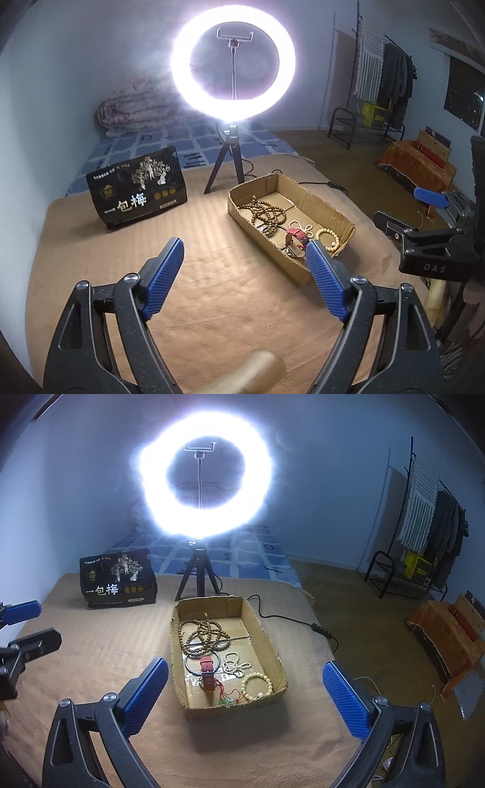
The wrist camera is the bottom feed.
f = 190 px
Question: What's the camera's distance to the black snack bag @ (118, 579)?
Answer: 42.3 centimeters.

Question: what is distance of the tan blanket @ (100, 652) to the camera
Answer: 32.2 centimeters.

Question: quick check: pixel (205, 531) or the red strap @ (207, 674) closer to cam?
Answer: The red strap @ (207, 674).

